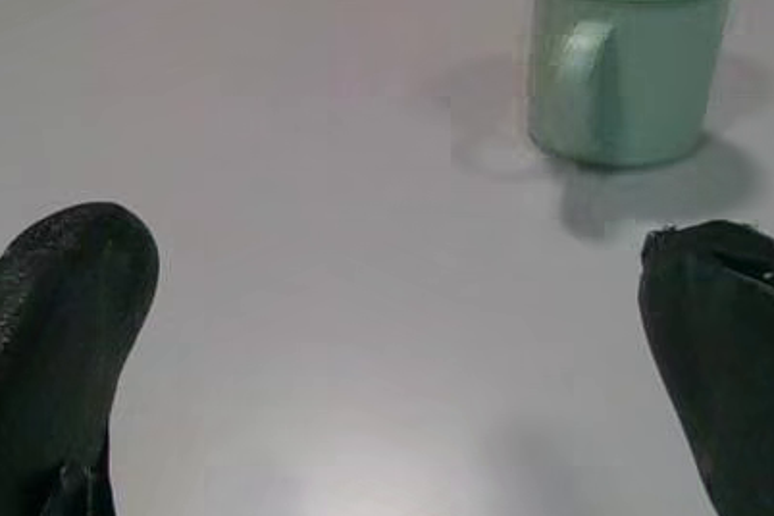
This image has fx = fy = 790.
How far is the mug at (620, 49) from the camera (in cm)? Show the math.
Physical size ≈ 7.5 cm
Endpoints: (530, 35), (715, 65)
Size in the image = √((715 − 530)² + (65 − 35)²) = 187 px
Distance = focal length × physical size ÷ size in the image = 790 × 7.5 ÷ 187 = 31.7 cm
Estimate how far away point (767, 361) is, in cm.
7.5
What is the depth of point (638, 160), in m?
0.34
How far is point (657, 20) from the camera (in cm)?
30.5
